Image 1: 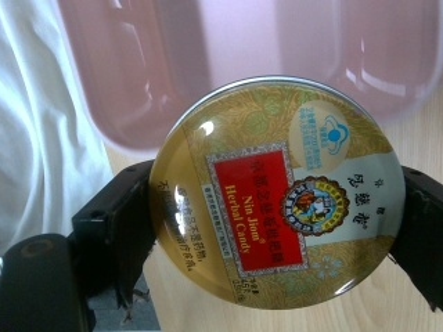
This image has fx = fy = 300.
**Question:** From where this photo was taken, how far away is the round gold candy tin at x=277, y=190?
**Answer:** approx. 77 mm

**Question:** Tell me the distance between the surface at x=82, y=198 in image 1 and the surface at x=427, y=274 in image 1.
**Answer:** approx. 318 mm

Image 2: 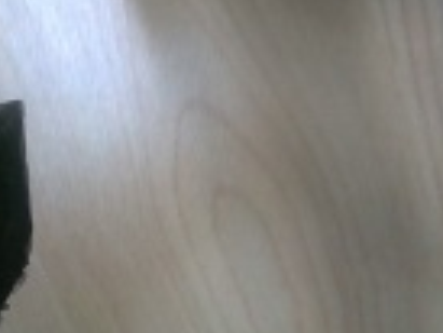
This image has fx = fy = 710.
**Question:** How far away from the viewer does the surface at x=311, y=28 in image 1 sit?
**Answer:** approx. 231 mm

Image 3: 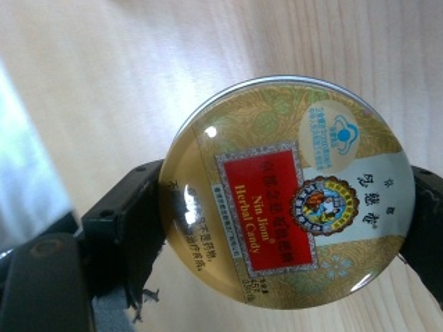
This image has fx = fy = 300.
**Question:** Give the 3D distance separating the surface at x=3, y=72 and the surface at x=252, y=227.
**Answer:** approx. 205 mm

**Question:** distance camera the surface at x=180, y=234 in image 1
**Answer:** approx. 85 mm

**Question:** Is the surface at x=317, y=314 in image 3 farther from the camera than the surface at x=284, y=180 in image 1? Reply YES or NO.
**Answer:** YES

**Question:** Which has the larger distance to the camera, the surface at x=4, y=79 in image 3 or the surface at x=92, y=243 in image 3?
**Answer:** the surface at x=4, y=79 in image 3

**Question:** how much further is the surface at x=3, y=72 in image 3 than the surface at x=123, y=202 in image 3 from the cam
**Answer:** approx. 129 mm

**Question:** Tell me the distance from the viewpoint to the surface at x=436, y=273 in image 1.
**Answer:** approx. 69 mm

